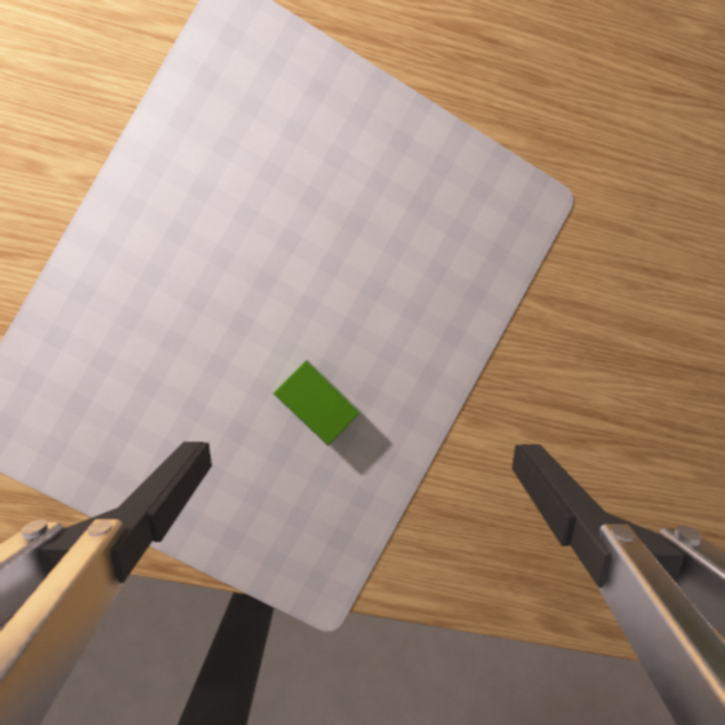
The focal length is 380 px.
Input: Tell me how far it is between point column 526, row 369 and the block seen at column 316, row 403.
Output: The estimated distance from the block seen at column 316, row 403 to point column 526, row 369 is 17.1 cm.
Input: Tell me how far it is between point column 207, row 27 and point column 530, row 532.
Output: The estimated distance from point column 530, row 532 to point column 207, row 27 is 46.3 cm.
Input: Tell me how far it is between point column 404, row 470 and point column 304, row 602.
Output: The estimated distance from point column 304, row 602 to point column 404, row 470 is 12.8 cm.
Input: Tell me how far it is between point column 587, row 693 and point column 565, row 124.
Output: The estimated distance from point column 565, row 124 to point column 587, row 693 is 177.6 cm.
